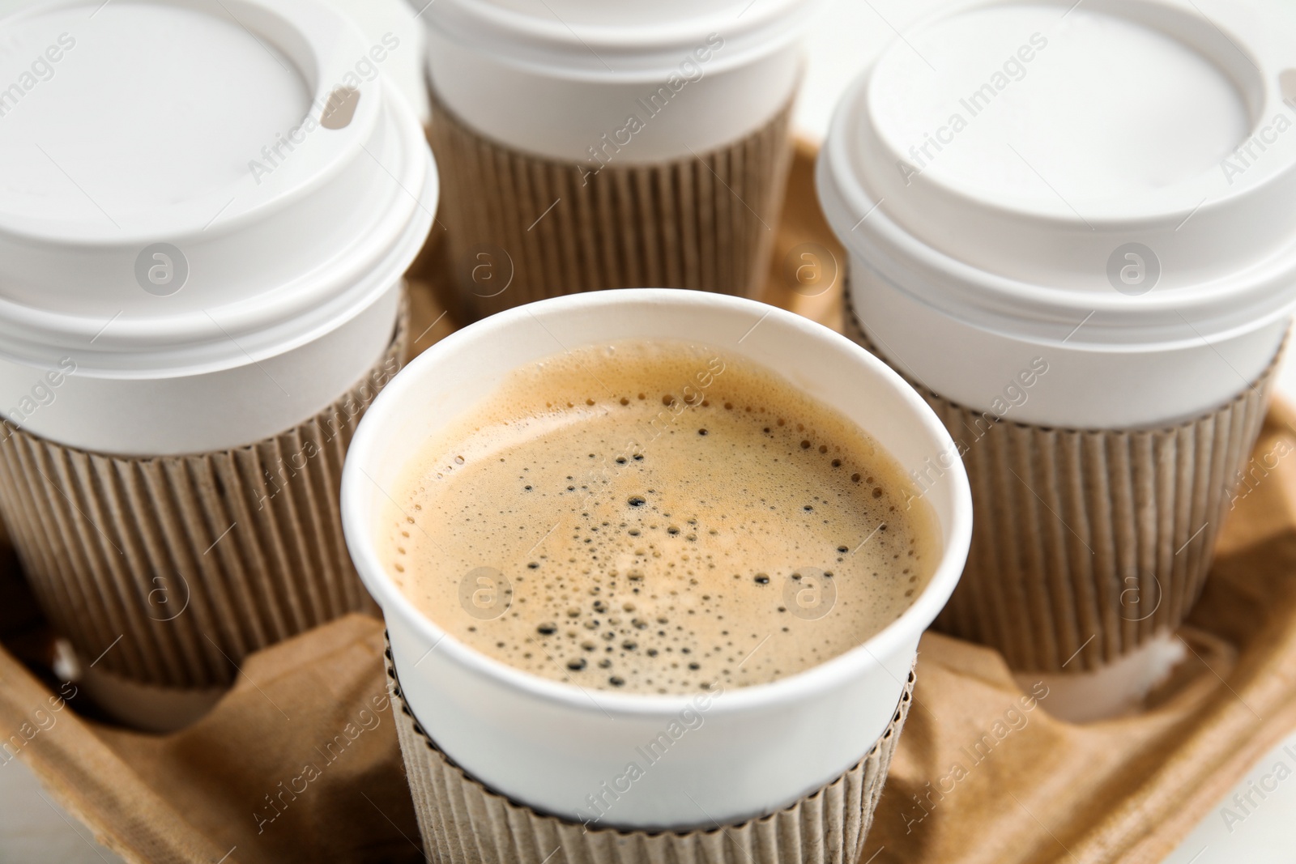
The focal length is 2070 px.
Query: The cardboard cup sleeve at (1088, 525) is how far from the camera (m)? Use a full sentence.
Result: The range from the camera to the cardboard cup sleeve at (1088, 525) is 0.383 m.
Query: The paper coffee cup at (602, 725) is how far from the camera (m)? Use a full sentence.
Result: The range from the camera to the paper coffee cup at (602, 725) is 0.274 m.
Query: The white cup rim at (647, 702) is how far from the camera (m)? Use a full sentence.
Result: The range from the camera to the white cup rim at (647, 702) is 0.270 m.
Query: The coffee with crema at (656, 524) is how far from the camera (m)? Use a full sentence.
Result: The range from the camera to the coffee with crema at (656, 524) is 0.314 m.
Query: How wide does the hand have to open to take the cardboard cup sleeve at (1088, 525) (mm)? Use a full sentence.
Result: The real width of the cardboard cup sleeve at (1088, 525) is roughly 83 mm.
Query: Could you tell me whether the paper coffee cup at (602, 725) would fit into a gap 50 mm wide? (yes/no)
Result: No
